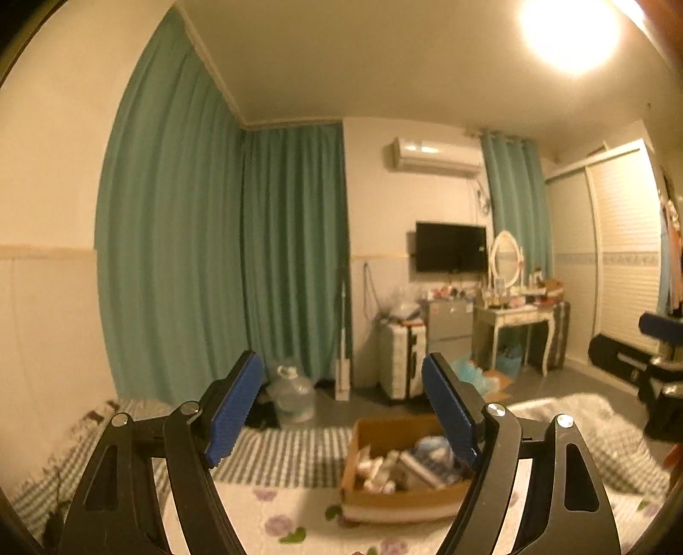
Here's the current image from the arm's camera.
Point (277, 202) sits 209 cm from the camera.
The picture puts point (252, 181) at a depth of 202 cm.
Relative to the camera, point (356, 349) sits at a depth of 214 cm.
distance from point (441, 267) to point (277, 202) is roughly 147 cm
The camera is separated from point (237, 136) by 187 cm.
